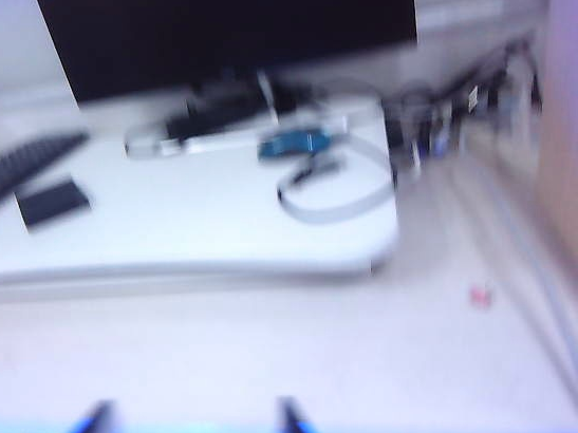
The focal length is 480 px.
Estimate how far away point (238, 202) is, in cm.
54.1
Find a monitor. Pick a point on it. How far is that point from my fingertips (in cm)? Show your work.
Where the fingertips would meet: pixel (201, 403), depth ≈ 9.6 cm
Monitor: pixel (135, 27), depth ≈ 72.1 cm
Ahead = object depth - fingertip depth = 72.1 - 9.6 = 62.5 cm
Right of the fingertips ≈ -15.6 cm
Down from the fingertips ≈ -31.8 cm
Total distance = sqrt(ahead^2 + right^2 + down^2) = sqrt(62.5^2 + (-15.6)^2 + (-31.8)^2) = 71.8 cm
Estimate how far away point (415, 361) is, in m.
0.361
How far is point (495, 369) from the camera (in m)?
0.340
